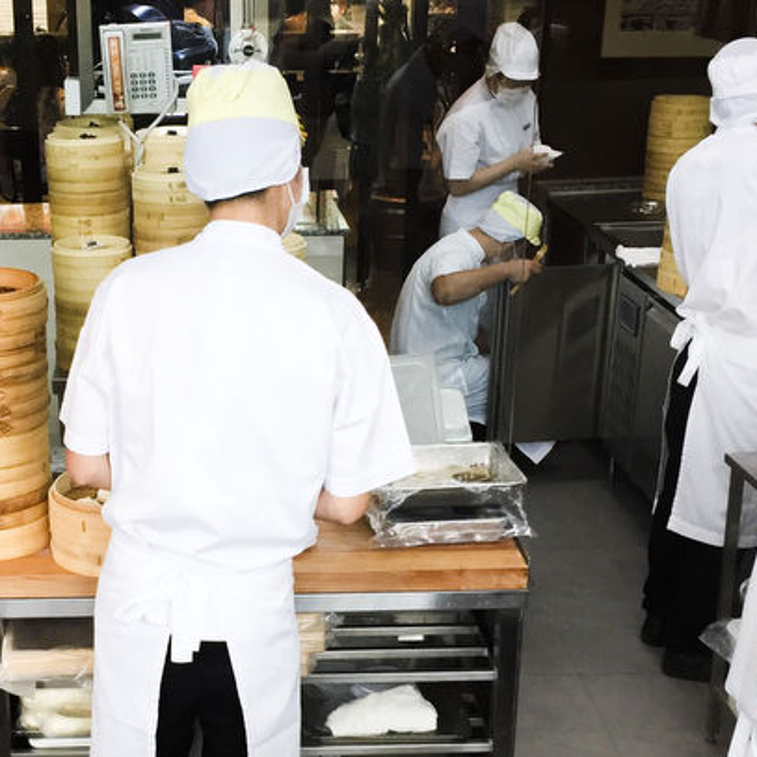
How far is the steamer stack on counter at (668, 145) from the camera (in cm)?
505.5
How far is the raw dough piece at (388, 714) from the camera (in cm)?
275.4
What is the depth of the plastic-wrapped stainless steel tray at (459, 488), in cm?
273.4
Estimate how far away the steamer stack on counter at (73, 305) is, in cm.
294.7
